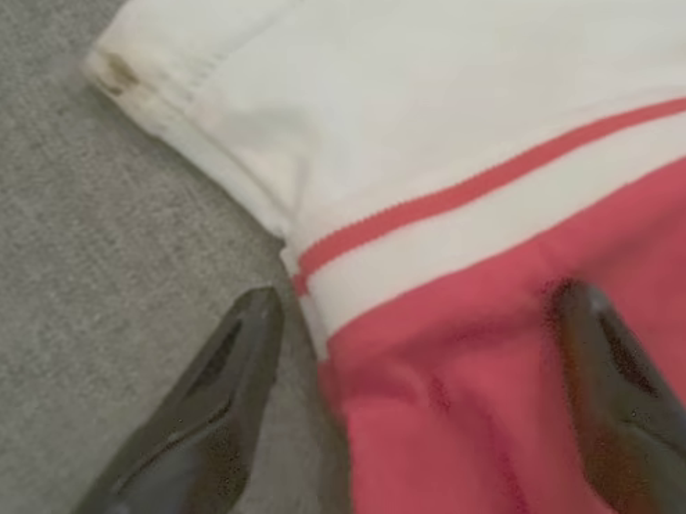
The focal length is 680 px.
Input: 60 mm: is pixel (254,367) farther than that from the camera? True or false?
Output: True
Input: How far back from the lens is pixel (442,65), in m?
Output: 0.130 m
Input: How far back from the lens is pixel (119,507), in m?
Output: 0.074 m
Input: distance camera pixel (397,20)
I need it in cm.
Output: 13.3 cm
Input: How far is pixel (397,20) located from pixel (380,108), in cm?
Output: 2.2 cm
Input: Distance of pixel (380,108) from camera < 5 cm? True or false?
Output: False
